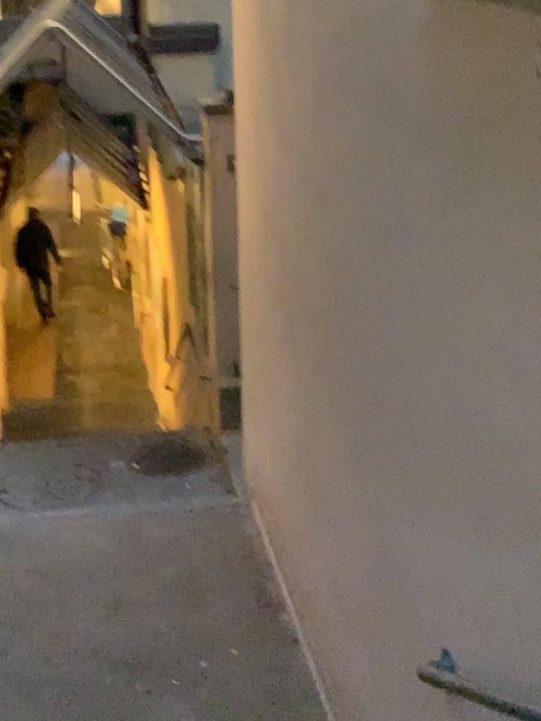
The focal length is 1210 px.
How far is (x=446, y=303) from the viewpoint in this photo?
2.82 meters

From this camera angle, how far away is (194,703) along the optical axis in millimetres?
4637

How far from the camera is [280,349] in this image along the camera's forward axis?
499 cm

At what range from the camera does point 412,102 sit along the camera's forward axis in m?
2.93

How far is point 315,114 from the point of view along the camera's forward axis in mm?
4031

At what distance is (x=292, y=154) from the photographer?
14.6 ft

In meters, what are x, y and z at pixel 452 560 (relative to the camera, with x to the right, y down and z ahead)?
(0.43, 0.47, 2.97)

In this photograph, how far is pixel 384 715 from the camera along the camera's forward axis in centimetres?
373

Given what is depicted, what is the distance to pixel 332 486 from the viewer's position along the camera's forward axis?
4294 mm

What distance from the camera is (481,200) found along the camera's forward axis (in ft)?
8.18
